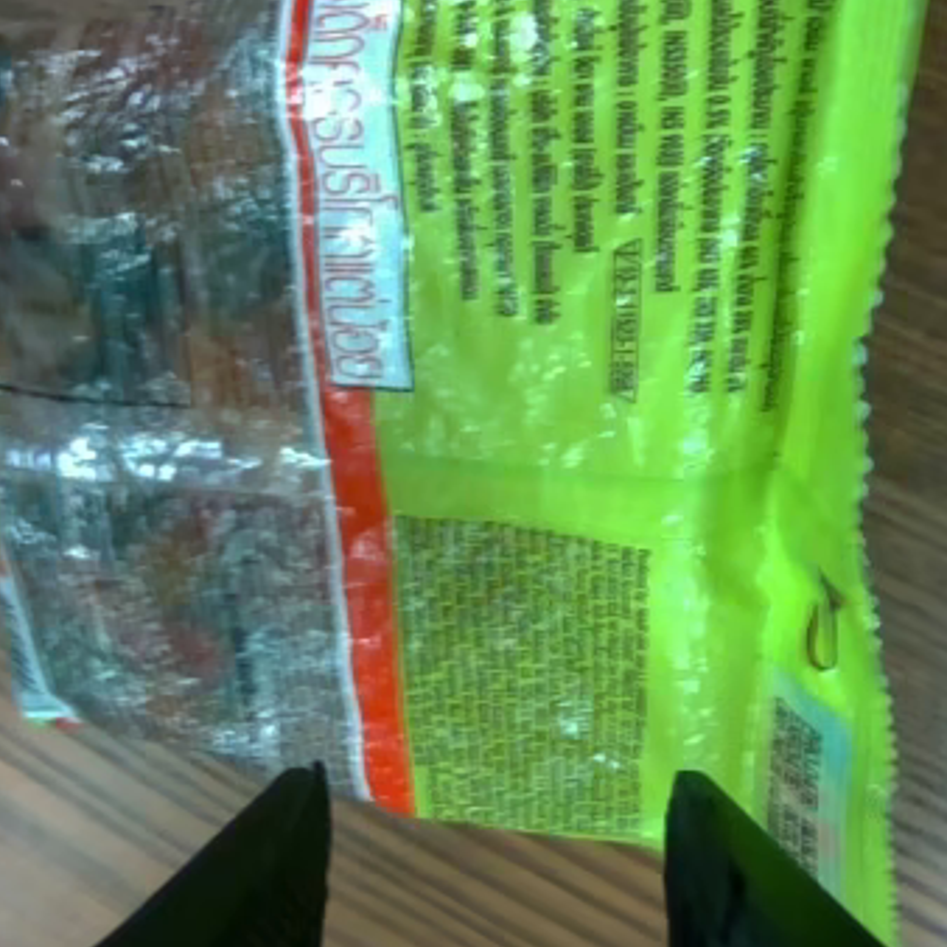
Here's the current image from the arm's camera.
* **approach-axis distance from the fingertips to the packet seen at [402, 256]:** 4.2 cm.
* **the packet vertical misalignment, end effector frame:** Up: 4.9 cm.
* **sideways move to the packet:** Left: 1.2 cm.
